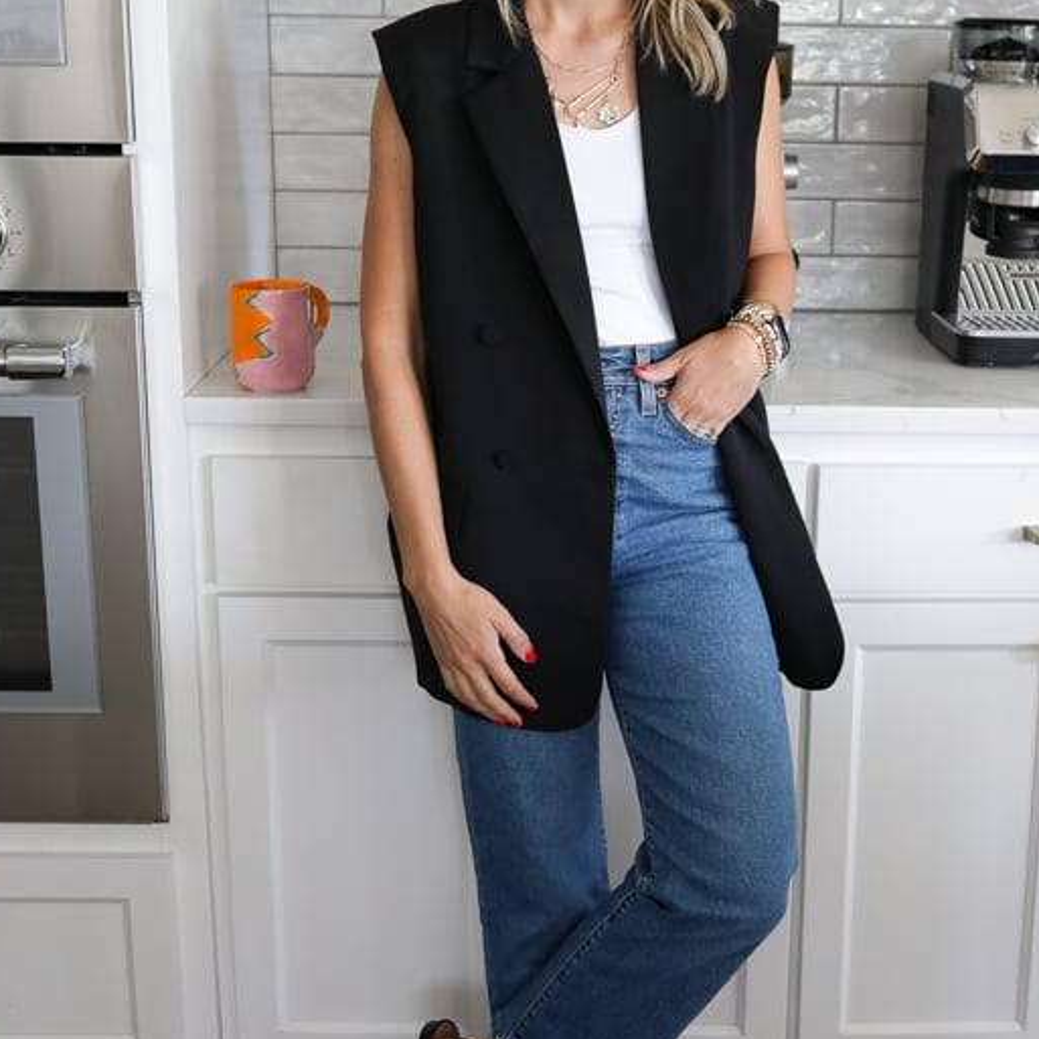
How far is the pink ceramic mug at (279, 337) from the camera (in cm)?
201.0
